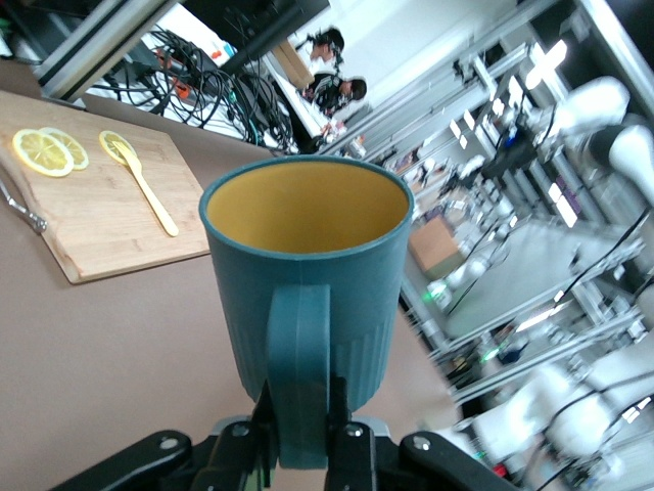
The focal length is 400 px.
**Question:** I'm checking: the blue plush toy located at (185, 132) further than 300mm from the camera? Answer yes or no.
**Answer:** The camera can't see the blue plush toy from here.

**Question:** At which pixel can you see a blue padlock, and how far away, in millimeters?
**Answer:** I can't see the blue padlock here.

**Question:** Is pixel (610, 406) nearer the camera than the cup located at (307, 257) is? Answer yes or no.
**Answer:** no

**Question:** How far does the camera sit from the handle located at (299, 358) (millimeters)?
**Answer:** 108mm

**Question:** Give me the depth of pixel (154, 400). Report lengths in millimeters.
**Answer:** 410mm

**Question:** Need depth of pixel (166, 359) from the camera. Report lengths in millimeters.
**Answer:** 453mm

